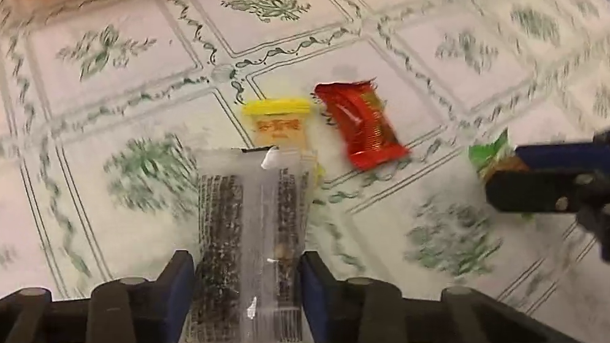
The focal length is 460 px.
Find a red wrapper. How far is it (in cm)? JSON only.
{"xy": [354, 106], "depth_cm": 20.7}
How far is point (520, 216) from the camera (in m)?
0.202
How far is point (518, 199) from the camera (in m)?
0.165
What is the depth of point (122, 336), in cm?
7.6
